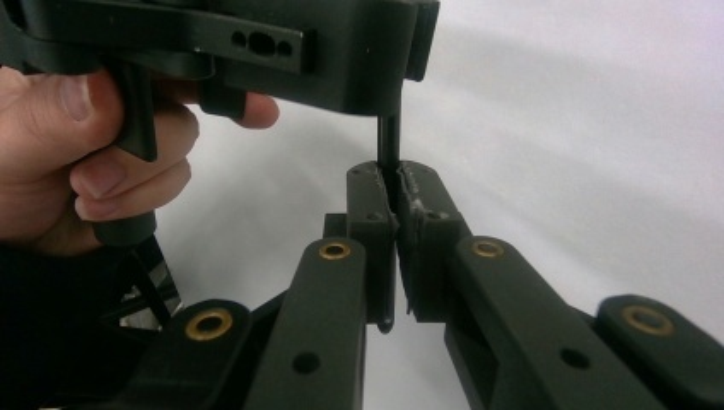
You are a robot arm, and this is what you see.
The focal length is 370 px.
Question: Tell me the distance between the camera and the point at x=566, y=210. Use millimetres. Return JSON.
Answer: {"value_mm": 144}

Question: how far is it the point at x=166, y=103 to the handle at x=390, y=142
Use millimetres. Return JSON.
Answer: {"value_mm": 104}

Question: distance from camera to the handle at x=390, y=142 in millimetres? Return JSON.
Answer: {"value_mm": 107}

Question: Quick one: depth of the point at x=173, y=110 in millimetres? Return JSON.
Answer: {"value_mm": 154}

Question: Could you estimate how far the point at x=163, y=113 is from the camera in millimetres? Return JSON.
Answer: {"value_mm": 150}

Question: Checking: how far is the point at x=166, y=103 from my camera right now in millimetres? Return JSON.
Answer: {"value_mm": 154}

